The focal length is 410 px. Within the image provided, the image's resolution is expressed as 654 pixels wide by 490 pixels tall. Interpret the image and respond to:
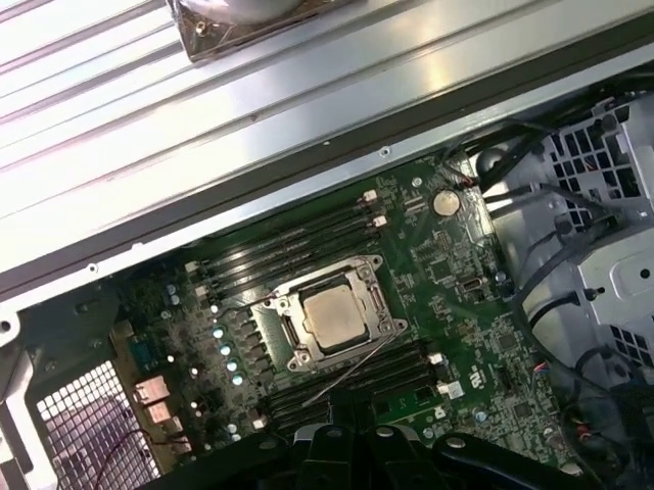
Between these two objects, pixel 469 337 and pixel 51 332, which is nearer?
pixel 51 332

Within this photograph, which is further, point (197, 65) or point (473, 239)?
point (197, 65)

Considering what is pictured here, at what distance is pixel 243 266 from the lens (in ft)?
1.06

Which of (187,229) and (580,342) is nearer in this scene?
(187,229)

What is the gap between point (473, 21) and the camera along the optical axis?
0.33 meters

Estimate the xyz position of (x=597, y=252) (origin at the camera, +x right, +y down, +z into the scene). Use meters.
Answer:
(0.161, 0.002, 0.238)

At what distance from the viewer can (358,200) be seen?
1.036 ft

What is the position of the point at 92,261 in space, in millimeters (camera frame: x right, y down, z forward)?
(-102, 5, 177)

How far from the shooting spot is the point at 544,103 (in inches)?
6.80

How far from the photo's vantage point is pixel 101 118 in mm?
347

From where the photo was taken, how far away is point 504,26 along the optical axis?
0.33 m

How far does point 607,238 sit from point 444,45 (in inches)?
7.96

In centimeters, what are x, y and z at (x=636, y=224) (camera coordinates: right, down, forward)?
(19.3, -1.6, 24.8)

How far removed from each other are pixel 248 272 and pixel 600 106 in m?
0.27

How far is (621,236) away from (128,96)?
1.259 ft

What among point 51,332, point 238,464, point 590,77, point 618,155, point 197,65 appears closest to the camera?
point 238,464

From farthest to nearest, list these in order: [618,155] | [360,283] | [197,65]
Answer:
[197,65] → [360,283] → [618,155]

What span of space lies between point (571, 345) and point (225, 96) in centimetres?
36.0

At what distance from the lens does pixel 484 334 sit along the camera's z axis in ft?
1.07

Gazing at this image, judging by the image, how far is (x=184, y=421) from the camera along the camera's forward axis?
325mm

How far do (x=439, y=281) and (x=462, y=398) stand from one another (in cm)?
9.9

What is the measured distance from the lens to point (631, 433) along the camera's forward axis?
276mm

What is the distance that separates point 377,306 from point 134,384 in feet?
0.64
